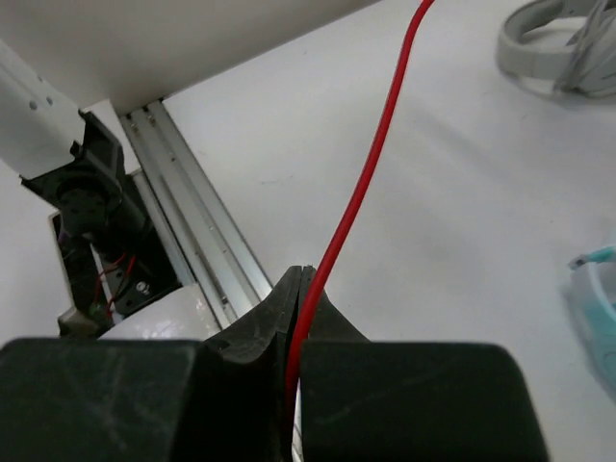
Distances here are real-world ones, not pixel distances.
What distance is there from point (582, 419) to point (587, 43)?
1.315ft

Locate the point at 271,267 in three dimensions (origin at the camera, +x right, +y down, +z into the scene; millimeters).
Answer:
(-48, 41, 404)

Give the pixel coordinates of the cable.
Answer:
(371,173)

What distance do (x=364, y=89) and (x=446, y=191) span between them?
212 mm

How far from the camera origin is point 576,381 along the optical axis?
30.7cm

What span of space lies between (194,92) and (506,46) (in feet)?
1.503

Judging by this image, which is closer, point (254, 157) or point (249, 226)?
point (249, 226)

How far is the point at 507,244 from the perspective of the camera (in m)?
0.383

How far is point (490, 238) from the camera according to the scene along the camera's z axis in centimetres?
39.0

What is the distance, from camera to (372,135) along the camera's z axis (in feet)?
1.621

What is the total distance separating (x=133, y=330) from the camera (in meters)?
0.372

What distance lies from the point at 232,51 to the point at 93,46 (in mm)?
216

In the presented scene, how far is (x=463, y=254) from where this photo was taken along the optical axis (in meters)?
0.383

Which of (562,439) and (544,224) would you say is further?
(544,224)

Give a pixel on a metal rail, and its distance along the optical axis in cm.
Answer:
[192, 221], 46.1 cm

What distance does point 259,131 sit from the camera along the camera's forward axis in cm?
52.6

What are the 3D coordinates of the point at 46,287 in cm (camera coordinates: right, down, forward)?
(-30.6, 6.7, 42.4)

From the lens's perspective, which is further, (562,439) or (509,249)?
(509,249)

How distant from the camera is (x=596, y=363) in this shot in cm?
31.2
